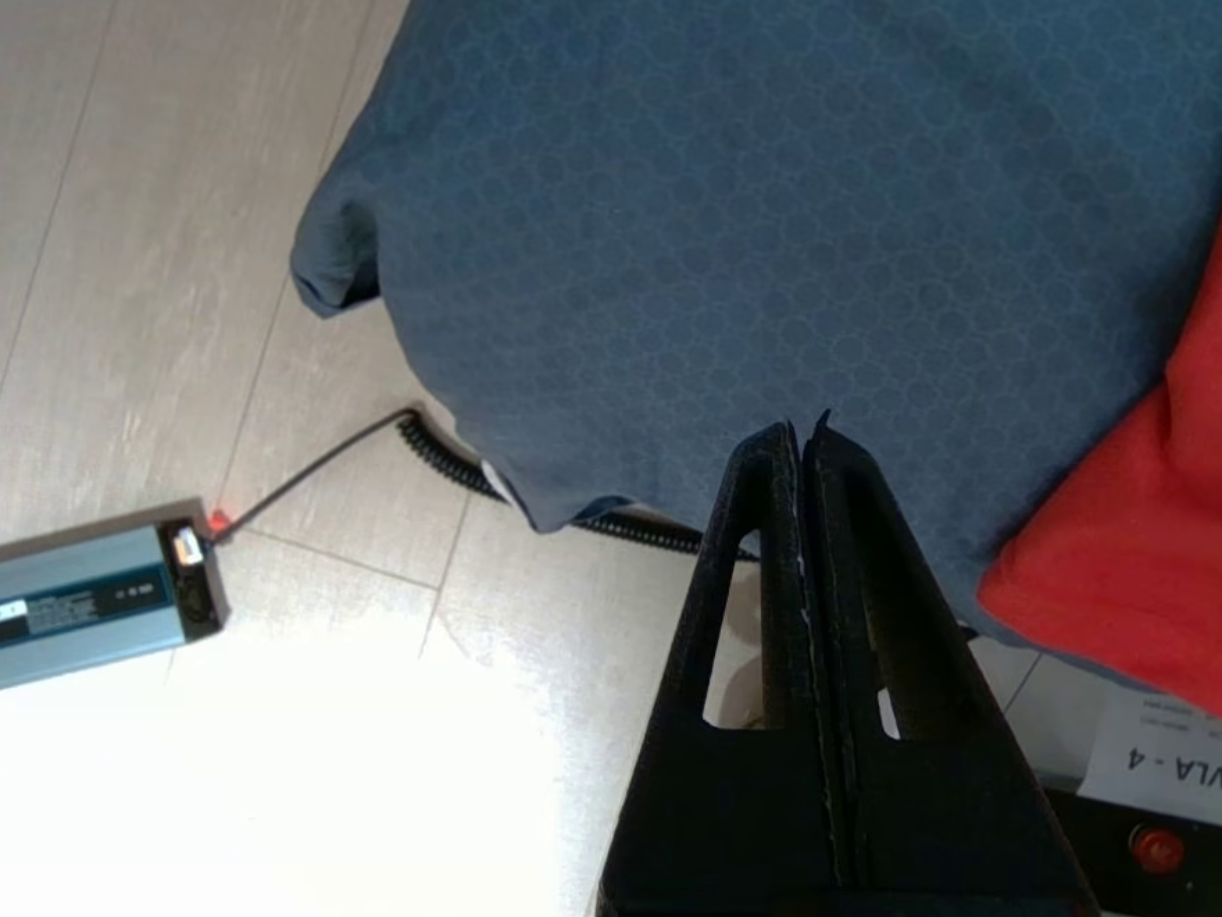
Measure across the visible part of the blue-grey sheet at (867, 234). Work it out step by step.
Real span ≈ 20.0 cm
Edges: (361, 115), (1185, 310)
Span in pixels = √((1185 - 361)² + (310 - 115)²) = 847 px
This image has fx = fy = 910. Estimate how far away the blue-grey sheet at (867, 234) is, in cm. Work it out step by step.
Distance from the camera = focal length × real span / span in pixels = 910 × 20.0 / 847 = 21.5 cm
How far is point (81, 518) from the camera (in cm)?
77.8
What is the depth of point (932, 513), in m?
0.232
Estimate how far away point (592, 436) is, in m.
0.253
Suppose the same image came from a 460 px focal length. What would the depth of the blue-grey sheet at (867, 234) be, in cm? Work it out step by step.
Distance from the camera = focal length × real span / span in pixels = 460 × 20.0 / 847 = 10.9 cm
